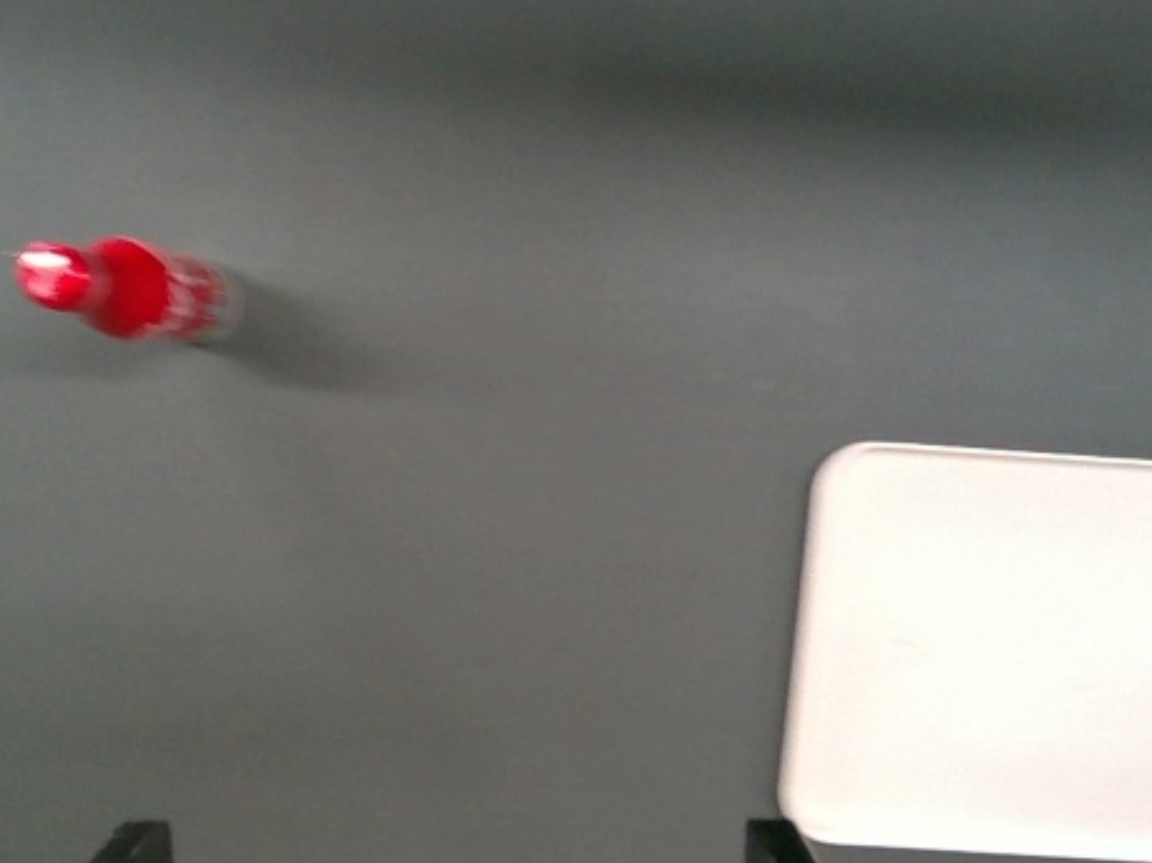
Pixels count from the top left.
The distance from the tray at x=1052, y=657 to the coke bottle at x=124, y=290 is 55.7 cm.
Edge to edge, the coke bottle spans 4.7 cm.
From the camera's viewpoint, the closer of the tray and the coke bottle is the coke bottle.
